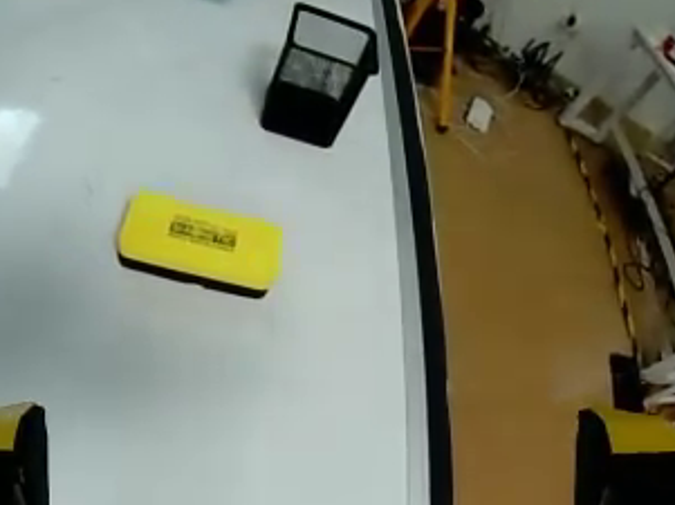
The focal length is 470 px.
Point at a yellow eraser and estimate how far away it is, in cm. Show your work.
Location: (173, 239)
Endpoints: (121, 224), (280, 264)
Apparent span = √((280 − 121)² + (264 − 224)²) = 164 px
Real span ≈ 11.1 cm
Distance from the camera = focal length × real span ÷ apparent span = 470 × 11.1 ÷ 164 = 31.8 cm
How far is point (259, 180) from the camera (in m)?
0.39
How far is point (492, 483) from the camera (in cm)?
107.8
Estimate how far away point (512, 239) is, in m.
1.66
